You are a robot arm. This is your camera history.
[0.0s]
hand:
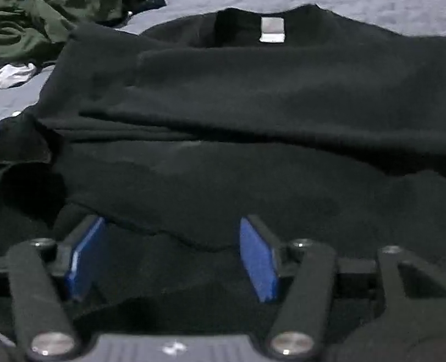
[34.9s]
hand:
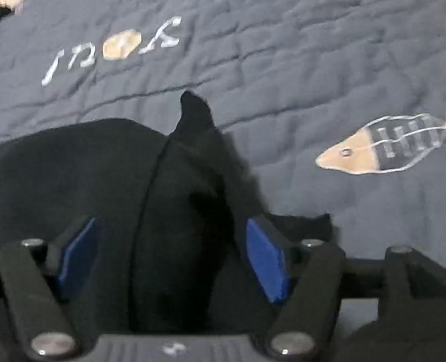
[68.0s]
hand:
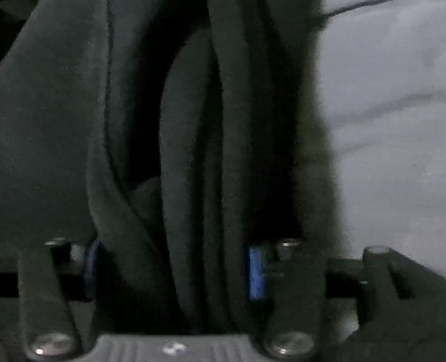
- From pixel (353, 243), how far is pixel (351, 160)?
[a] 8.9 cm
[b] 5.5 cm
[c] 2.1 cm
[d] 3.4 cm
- [d] 3.4 cm
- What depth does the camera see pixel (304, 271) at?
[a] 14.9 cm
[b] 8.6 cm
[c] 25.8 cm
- [b] 8.6 cm
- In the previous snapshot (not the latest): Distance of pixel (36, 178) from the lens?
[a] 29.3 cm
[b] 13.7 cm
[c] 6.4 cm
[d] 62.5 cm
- [a] 29.3 cm
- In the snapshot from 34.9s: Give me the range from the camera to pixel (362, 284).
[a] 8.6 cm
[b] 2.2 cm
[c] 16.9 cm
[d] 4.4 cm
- [a] 8.6 cm
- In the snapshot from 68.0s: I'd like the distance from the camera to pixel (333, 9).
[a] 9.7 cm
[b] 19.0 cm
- [b] 19.0 cm
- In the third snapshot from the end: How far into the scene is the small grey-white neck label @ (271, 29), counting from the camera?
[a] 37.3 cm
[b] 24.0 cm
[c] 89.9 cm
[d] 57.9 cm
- [d] 57.9 cm
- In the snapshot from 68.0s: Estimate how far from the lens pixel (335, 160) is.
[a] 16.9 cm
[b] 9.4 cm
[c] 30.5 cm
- [a] 16.9 cm
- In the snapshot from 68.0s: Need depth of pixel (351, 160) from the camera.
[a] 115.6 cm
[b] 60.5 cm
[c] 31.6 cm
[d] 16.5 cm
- [d] 16.5 cm
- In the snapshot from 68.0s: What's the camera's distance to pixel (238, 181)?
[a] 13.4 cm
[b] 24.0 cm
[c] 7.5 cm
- [a] 13.4 cm
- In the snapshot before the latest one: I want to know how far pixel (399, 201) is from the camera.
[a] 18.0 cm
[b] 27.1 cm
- [b] 27.1 cm
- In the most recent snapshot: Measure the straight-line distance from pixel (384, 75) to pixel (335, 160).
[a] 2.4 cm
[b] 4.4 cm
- [b] 4.4 cm
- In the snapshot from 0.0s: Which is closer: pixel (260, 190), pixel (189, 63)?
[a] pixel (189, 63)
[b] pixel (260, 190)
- [b] pixel (260, 190)
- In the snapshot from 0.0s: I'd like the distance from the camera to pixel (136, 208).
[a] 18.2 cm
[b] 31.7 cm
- [b] 31.7 cm
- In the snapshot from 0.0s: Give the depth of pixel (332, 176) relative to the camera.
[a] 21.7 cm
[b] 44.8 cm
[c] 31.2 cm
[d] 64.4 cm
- [c] 31.2 cm
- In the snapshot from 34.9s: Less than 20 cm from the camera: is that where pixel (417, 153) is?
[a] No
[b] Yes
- [a] No
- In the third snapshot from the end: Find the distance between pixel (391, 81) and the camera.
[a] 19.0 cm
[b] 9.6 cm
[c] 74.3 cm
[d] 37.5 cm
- [d] 37.5 cm
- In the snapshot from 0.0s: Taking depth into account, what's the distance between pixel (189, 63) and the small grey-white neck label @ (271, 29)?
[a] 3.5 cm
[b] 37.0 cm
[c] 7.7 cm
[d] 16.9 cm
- [d] 16.9 cm
